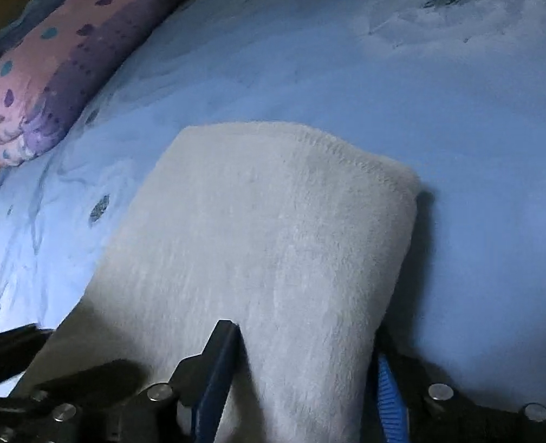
1. what is distance of the point at (189, 417) to the camera
Say it as you would aloud.
Three inches
2. What's the as-the-crow-flies distance from the point at (522, 79) to the point at (448, 273)? Say it as you would aloud.
Five inches
3. Which is closer: the point at (148, 165), the point at (43, 206)?
The point at (148, 165)
4. Could you estimate how far the point at (448, 273) is from the camera? Say it as you would aloud.
Five inches
5. The point at (522, 79) and the point at (525, 219): which one is nearer to the camera?
The point at (525, 219)
6. Let me know the depth of the point at (348, 114). Say it as you would aloud.
Eight inches
